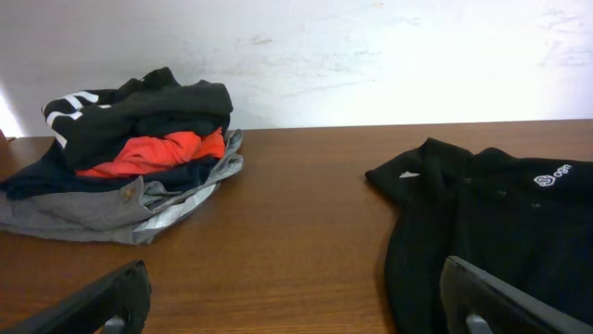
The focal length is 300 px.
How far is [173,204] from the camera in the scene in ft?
1.158

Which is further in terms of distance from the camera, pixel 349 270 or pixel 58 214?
pixel 58 214

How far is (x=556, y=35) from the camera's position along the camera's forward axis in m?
0.548

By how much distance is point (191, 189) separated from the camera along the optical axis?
0.373m

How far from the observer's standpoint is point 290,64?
1.845 feet

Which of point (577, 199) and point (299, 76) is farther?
point (299, 76)

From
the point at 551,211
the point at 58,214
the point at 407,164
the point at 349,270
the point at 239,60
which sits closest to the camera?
the point at 349,270

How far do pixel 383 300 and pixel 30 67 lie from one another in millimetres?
710

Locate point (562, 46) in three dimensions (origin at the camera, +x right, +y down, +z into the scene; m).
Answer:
(0.497, -0.226, 0.558)

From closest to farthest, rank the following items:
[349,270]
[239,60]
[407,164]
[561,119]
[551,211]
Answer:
[349,270] < [551,211] < [407,164] < [239,60] < [561,119]

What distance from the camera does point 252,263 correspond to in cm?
31.8

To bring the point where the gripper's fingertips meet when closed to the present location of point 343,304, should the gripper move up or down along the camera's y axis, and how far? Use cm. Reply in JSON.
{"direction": "down", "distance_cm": 9.1}

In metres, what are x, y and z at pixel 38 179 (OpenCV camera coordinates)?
(-0.322, 0.014, 0.370)

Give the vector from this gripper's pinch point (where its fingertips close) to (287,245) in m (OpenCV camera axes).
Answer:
(-0.010, 0.053, 0.243)

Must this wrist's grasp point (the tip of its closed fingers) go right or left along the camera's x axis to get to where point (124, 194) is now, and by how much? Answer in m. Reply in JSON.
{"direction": "left", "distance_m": 0.194}

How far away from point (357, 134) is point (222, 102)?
28.2cm

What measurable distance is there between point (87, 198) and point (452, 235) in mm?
417

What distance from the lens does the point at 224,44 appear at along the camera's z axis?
1.779 ft

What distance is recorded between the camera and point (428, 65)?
0.569 meters

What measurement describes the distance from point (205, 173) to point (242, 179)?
0.240 ft

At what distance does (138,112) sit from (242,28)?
0.262 metres

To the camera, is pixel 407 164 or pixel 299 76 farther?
pixel 299 76

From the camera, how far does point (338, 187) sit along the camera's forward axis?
0.434 meters

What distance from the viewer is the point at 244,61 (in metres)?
0.558

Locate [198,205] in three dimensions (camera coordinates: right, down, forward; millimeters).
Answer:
(-131, 50, 400)

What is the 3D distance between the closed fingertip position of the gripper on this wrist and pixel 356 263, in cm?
23.6

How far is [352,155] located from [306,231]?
0.204 meters
